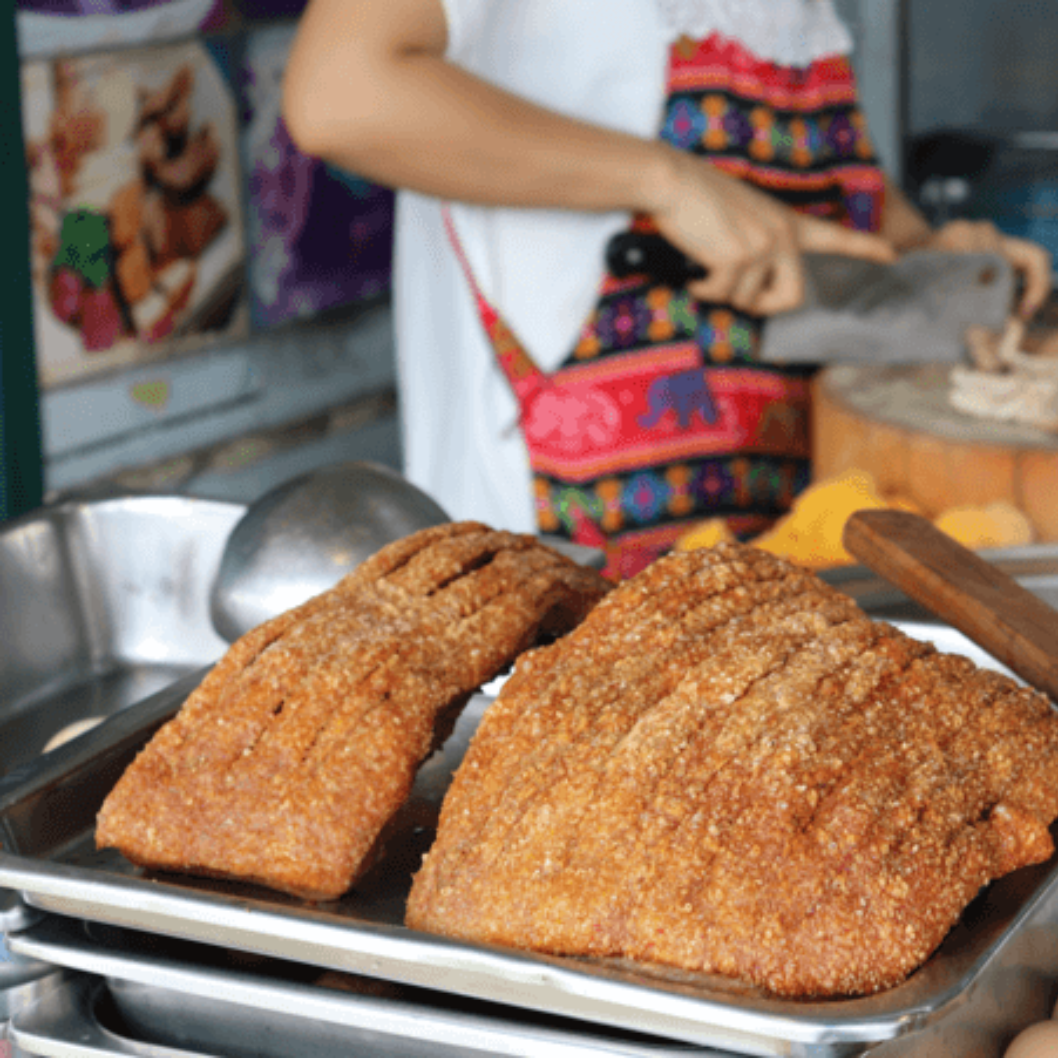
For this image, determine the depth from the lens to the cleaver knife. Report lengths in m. 1.69 meters
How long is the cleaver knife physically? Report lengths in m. 0.28 meters
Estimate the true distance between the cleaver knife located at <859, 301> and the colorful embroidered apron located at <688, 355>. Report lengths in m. 0.13 meters
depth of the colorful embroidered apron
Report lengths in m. 1.71 meters
